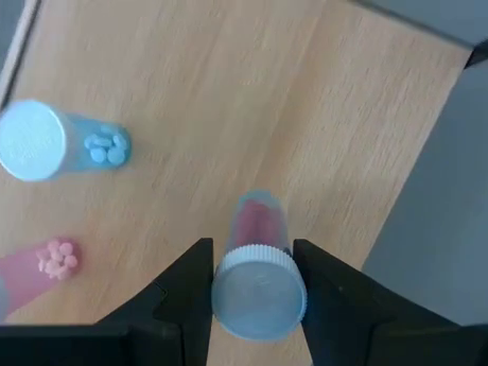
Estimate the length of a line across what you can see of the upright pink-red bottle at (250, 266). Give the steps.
Real size ≈ 2.0 cm
Edges: (218, 266), (296, 266)
Size in pixels = 296 − 218 = 78 px
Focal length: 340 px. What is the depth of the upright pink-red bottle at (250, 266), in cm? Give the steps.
Depth = focal length × real size ÷ size in pixels = 340 × 2.0 ÷ 78 = 8.7 cm
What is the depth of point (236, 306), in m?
0.09
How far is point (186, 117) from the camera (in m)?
0.17
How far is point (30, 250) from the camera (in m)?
0.16
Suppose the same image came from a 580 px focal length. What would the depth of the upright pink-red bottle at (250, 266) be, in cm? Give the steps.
Depth = focal length × real size ÷ size in pixels = 580 × 2.0 ÷ 78 = 14.9 cm
